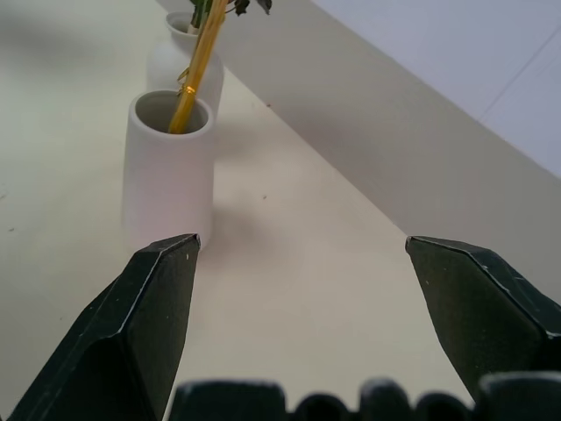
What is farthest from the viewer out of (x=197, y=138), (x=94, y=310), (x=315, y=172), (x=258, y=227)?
(x=315, y=172)

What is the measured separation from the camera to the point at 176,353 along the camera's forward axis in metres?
0.081

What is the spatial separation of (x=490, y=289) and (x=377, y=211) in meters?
0.406

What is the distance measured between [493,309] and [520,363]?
0.010m

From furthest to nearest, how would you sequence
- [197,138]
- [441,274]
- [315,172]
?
[315,172] → [197,138] → [441,274]

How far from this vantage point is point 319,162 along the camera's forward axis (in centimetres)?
49.2

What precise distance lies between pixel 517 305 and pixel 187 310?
7.5 cm

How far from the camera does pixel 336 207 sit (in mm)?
444

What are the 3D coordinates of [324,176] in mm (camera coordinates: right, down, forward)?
(67, -46, 477)

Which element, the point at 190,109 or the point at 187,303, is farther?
the point at 190,109

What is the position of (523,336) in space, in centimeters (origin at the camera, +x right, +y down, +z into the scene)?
(4.4, 2.2, 6.1)

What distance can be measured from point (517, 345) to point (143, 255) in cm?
7.5

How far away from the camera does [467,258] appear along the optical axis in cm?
7.4

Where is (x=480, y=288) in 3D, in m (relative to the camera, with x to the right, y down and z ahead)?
(0.042, 0.016, 0.071)

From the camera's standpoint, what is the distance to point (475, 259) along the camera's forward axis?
0.240ft

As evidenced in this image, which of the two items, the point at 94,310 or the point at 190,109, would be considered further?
the point at 190,109

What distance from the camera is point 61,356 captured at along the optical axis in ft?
0.182

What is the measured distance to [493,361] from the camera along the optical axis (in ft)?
0.222

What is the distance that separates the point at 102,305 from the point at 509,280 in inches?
3.06

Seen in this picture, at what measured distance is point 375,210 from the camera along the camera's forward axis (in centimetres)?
46.3

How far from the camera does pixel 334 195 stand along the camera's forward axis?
45.8 centimetres

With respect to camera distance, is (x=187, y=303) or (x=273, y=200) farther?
(x=273, y=200)
